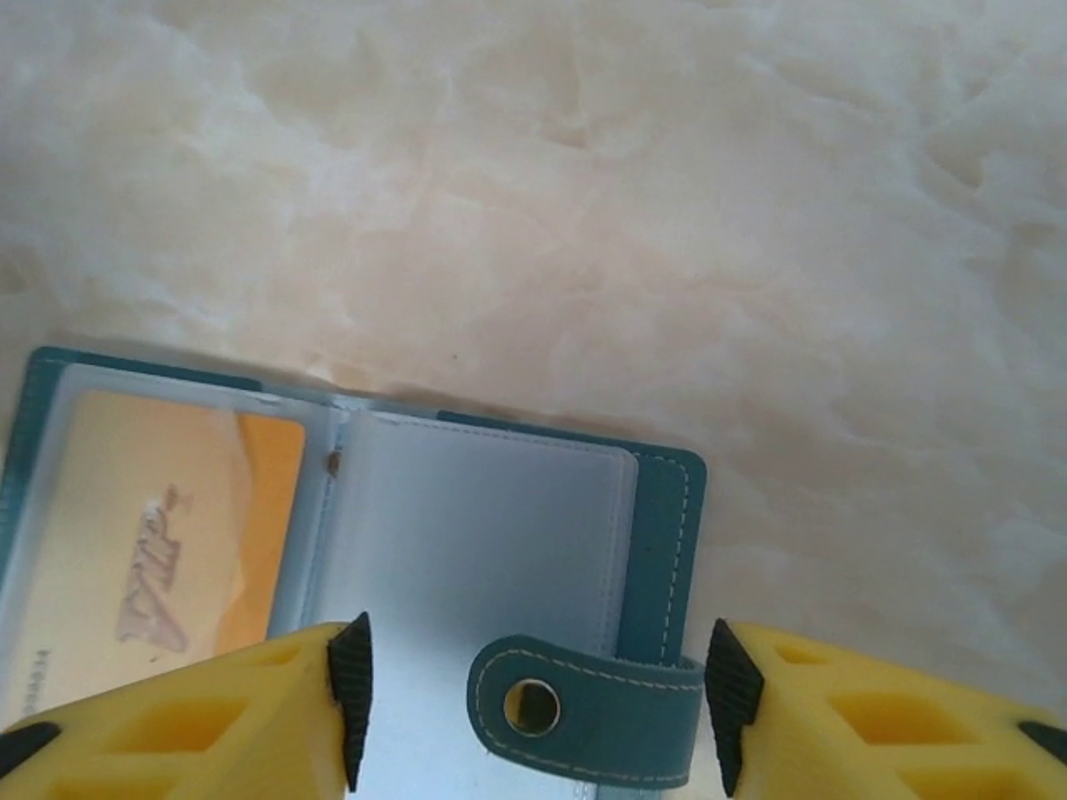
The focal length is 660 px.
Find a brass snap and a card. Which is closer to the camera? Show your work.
Brass snap: pixel (530, 700), depth ≈ 11.7 cm
Card: pixel (164, 520), depth ≈ 13.9 cm
Depths: 11.7 < 13.9
Closer: brass snap
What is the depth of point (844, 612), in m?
0.13
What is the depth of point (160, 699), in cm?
6.9
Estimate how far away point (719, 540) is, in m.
0.14
